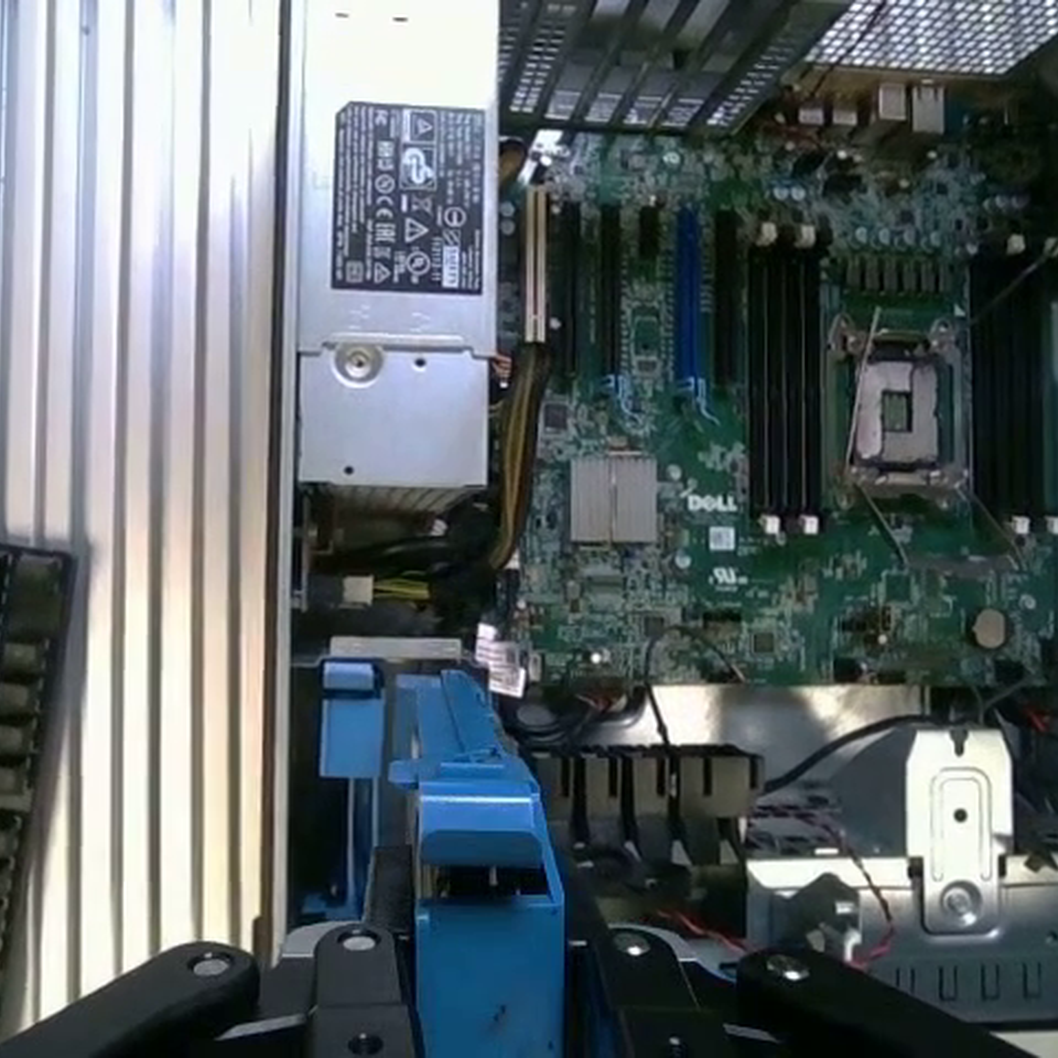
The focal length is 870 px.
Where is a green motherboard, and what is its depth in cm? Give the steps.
Location: (799, 435)
Edges: (782, 137), (782, 684)
Apparent size = 684 - 137 = 547 px
Real size ≈ 28.3 cm
Distance = focal length × real size / apparent size = 870 × 28.3 / 547 = 45.0 cm
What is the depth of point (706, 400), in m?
0.439
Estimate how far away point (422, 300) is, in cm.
28.4
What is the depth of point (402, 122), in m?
0.287
